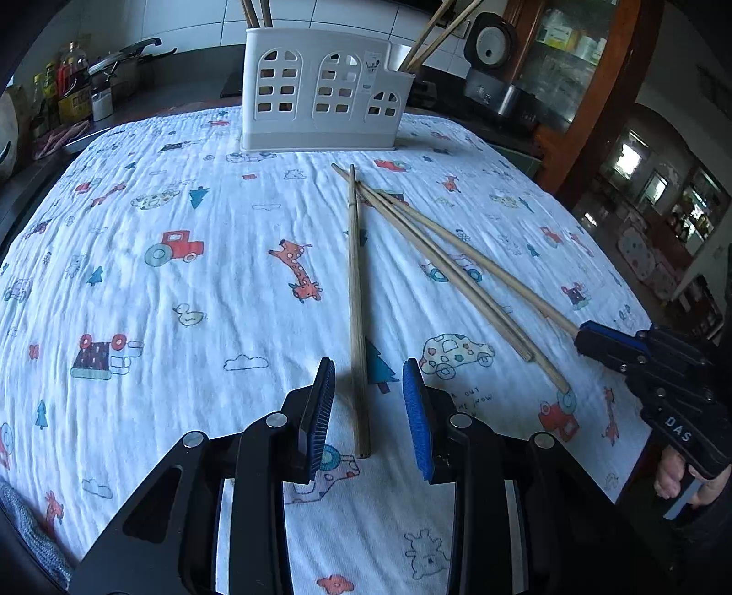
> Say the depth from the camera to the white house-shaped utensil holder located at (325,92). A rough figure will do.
0.24 metres
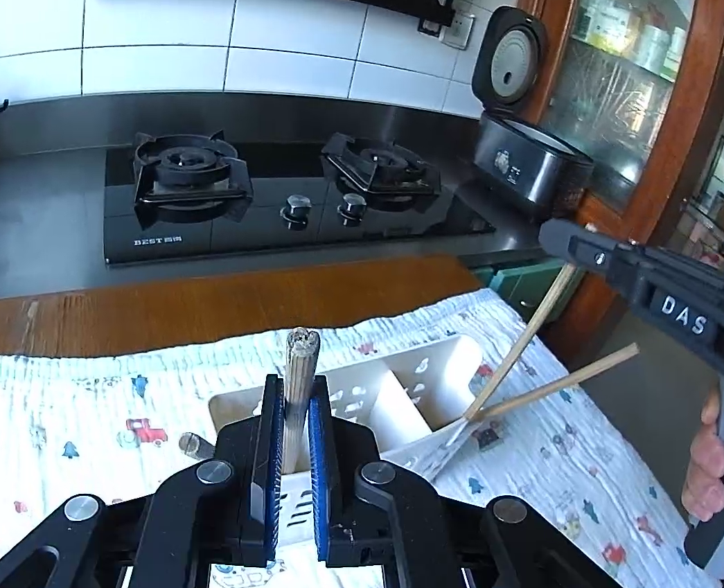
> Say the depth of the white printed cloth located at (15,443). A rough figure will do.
0.27 metres
